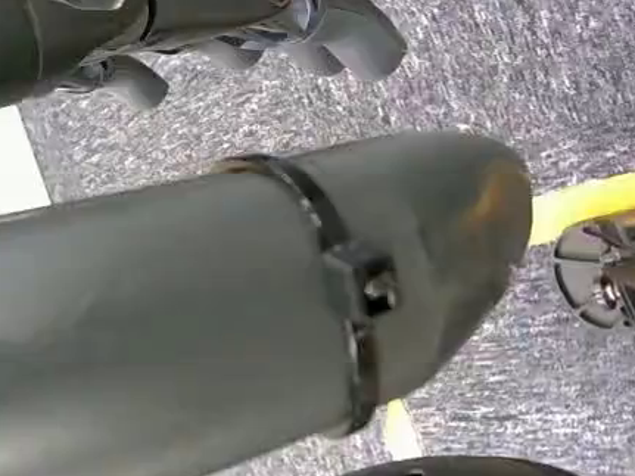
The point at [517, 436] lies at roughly 0.567 meters from the camera.
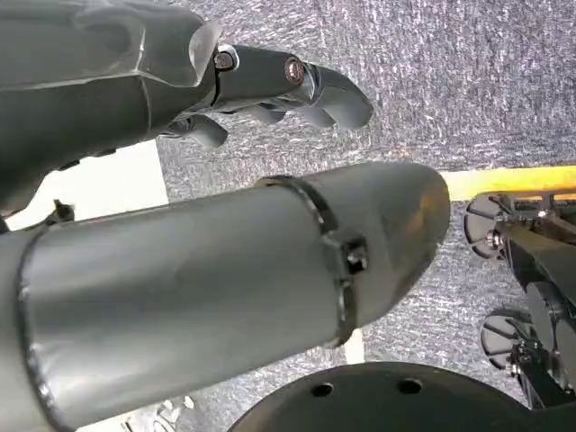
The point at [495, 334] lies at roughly 0.496 meters from the camera.
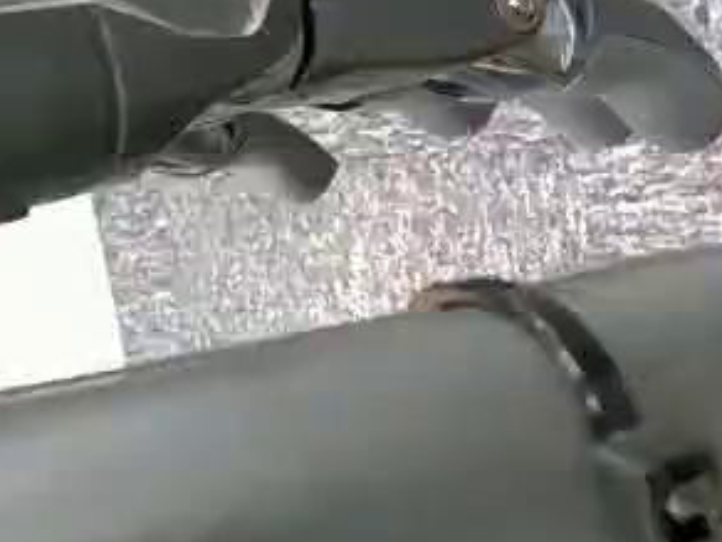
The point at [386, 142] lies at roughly 0.685 meters from the camera.
